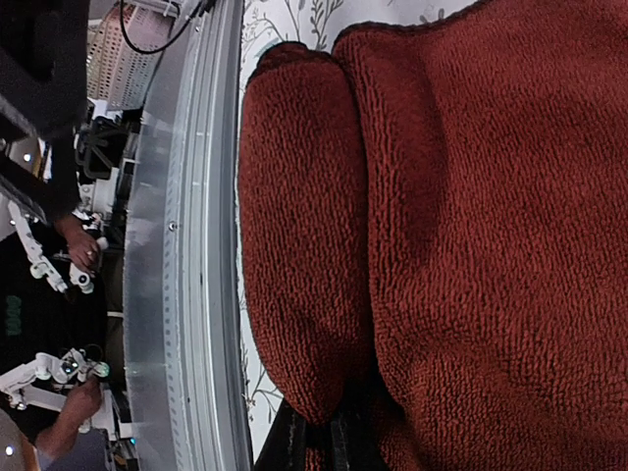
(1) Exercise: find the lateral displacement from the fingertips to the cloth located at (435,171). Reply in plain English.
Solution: Compared with the fingertips, the cloth located at (435,171) sits off to the side by 2.8 centimetres right.
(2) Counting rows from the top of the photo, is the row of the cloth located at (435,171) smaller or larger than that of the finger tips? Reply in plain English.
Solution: The row number is smaller for the cloth located at (435,171).
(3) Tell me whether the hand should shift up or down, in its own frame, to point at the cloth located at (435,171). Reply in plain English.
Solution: In gripper coordinates, pointing straight at the cloth located at (435,171) requires the gripper to move up.
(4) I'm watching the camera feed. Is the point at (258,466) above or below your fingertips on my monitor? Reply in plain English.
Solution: The point at (258,466) appears below the fingertips in the image.
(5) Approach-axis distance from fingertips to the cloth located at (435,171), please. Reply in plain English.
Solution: Only counting the approach direction, the cloth located at (435,171) is forward of the fingertip plane by 1.5 centimetres.
